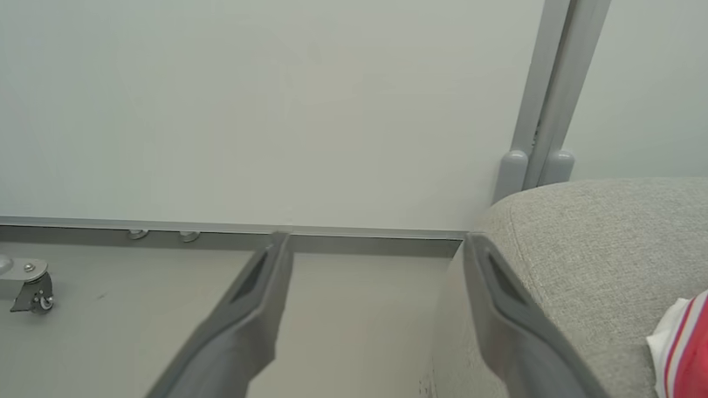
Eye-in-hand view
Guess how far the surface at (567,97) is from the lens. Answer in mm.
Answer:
598 mm
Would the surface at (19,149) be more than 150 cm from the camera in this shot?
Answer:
No
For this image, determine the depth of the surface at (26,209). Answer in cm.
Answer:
75.1 cm
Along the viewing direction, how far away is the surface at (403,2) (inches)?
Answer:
21.0 in
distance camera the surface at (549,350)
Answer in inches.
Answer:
2.9 in
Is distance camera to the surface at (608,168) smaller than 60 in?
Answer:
Yes
